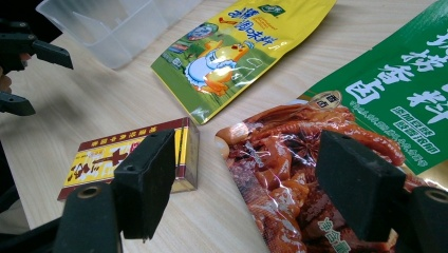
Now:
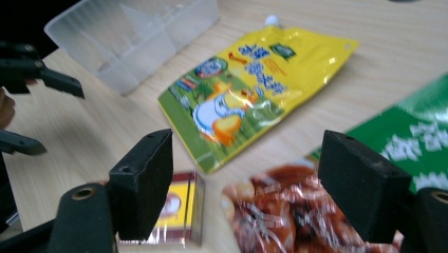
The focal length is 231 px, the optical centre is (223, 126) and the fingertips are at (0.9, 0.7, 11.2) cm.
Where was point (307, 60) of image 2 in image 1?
[295, 14]
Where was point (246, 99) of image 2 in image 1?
[237, 52]
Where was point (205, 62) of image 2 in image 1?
[196, 28]
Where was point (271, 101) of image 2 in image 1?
[261, 52]
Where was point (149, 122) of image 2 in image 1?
[143, 90]
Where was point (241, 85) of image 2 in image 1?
[231, 41]
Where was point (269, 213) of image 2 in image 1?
[264, 146]
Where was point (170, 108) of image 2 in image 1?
[163, 71]
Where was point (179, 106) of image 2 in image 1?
[171, 68]
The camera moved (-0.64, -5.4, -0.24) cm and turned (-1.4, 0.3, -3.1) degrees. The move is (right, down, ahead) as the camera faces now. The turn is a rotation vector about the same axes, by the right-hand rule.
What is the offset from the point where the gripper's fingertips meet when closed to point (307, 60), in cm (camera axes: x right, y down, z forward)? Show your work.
In image 1: (295, 14)
Lens distortion: small
Without the rotation = (295, 14) rotated by (1.4, -0.3, 3.1) degrees = (301, 11)
Shift in y = 11 − 60 = -49 px
Pixels from centre = 11 − 126 = -115 px
Depth = (focal length × move down − pixels from centre × move ahead) / shift = (231 × (-5.4) − (-115) × (-0.24)) / (-49) = (-1247.4 − 27.6) / (-49) = -1275 / (-49) = 26.0 cm
Right of the camera = (x − centre x) × depth / focal length = (307 − 223) × 26.0 / 231 = 9.5 cm
Down from the camera = (y − centre y) × depth / focal length = (60 − 126) × 26.0 / 231 = -7.4 cm
From the fingertips = (right, down, depth) − fingertips = (9.5, -7.4, 26.0) − (0.9, 0.7, 11.2) = (8.6, -8.1, 14.8) cm
Between the fingers? no
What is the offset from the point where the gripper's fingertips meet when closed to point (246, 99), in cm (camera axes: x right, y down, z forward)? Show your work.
In image 1: (237, 52)
Lens distortion: small
Without the rotation = (237, 52) rotated by (1.4, -0.3, 3.1) degrees = (240, 47)
Shift in y = 47 − 99 = -52 px
Pixels from centre = 47 − 126 = -79 px
Depth = (focal length × move down − pixels from centre × move ahead) / shift = (231 × (-5.4) − (-79) × (-0.24)) / (-52) = (-1247.4 − 18.96) / (-52) = -1266.36 / (-52) = 24.4 cm
Right of the camera = (x − centre x) × depth / focal length = (246 − 223) × 24.4 / 231 = 2.4 cm
Down from the camera = (y − centre y) × depth / focal length = (99 − 126) × 24.4 / 231 = -2.9 cm
From the fingertips = (right, down, depth) − fingertips = (2.4, -2.9, 24.4) − (0.9, 0.7, 11.2) = (1.5, -3.6, 13.2) cm
Between the fingers? no
